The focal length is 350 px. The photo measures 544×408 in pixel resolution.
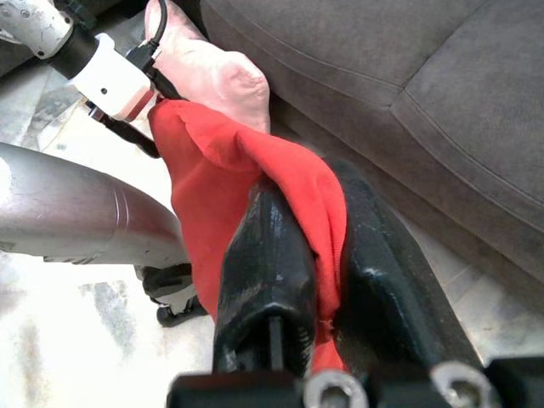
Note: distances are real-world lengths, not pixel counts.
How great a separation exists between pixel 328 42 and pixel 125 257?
0.44 m

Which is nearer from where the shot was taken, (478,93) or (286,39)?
(478,93)

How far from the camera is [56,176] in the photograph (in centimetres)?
28.3

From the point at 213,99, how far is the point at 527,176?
54.6 centimetres

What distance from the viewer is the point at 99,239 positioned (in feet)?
1.05

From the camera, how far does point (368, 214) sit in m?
0.06

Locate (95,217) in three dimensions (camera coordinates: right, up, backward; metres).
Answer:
(-0.159, -0.018, -0.309)

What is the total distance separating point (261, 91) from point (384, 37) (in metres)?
0.24

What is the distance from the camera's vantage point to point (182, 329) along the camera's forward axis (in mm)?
971

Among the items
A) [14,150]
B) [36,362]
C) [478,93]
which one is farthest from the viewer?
[36,362]

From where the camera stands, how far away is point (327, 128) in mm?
641

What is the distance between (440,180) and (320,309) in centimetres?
54.4

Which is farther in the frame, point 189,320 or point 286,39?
point 189,320

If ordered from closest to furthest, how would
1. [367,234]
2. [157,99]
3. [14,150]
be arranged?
[367,234], [14,150], [157,99]

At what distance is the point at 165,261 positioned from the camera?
16.87 inches

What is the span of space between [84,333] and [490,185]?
1.08m

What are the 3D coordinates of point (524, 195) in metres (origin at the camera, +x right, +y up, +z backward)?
(0.343, 0.003, -0.462)

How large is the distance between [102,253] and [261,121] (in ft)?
1.47

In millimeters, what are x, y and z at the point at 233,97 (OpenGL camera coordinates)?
(-75, 197, -675)

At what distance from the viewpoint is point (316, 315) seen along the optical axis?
0.195 ft

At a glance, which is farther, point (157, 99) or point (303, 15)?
point (303, 15)

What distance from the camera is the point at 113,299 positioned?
1045 mm

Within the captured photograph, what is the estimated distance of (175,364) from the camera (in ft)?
3.02
